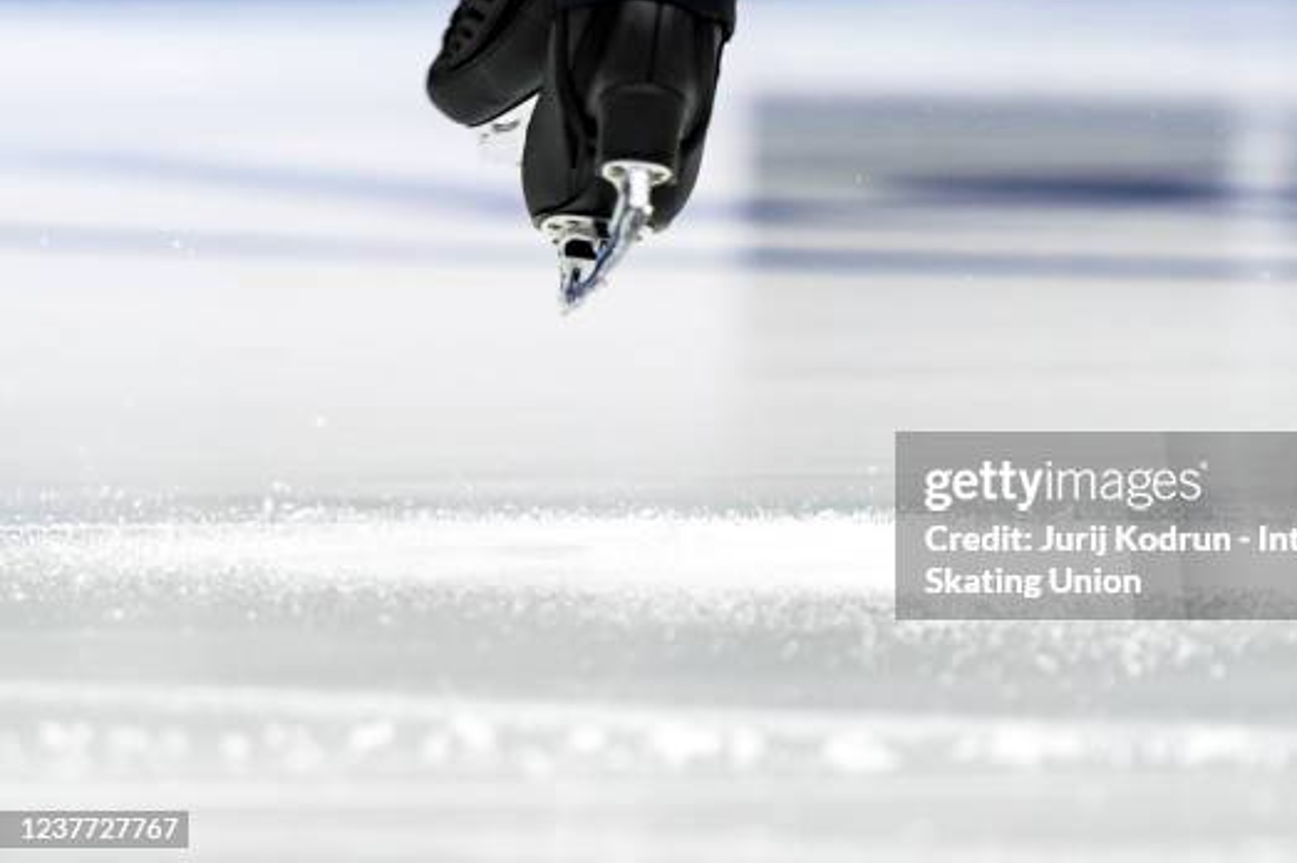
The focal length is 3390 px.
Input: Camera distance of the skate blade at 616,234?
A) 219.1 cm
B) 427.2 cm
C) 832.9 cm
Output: A
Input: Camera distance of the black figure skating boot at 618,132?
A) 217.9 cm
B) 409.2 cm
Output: A
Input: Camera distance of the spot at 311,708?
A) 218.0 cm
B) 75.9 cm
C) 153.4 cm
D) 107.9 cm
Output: A
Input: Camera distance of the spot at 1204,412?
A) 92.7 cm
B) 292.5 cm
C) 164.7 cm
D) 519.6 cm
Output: B
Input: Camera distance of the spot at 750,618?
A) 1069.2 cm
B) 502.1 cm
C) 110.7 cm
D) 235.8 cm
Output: D
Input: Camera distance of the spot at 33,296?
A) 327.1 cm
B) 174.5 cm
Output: A
